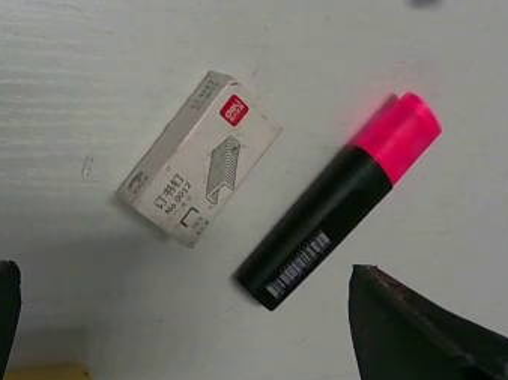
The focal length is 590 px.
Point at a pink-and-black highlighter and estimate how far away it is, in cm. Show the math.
Position in the image: (402, 129)
Endpoints: (249, 294), (427, 106)
Span in the image = sqrt((427 - 249)**2 + (294 - 106)**2) = 259 px
Physical span ~ 10.5 cm
Distance from the camera = focal length * physical span / span in the image = 590 * 10.5 / 259 = 23.9 cm
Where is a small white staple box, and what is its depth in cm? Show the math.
Position in the image: (218, 135)
Endpoints: (152, 221), (249, 95)
Span in the image = sqrt((249 - 152)**2 + (221 - 95)**2) = 159 px
Physical span ~ 5.4 cm
Distance from the camera = focal length * physical span / span in the image = 590 * 5.4 / 159 = 20.0 cm
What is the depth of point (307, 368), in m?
0.283
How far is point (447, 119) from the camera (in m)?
0.270
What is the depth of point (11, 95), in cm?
17.8
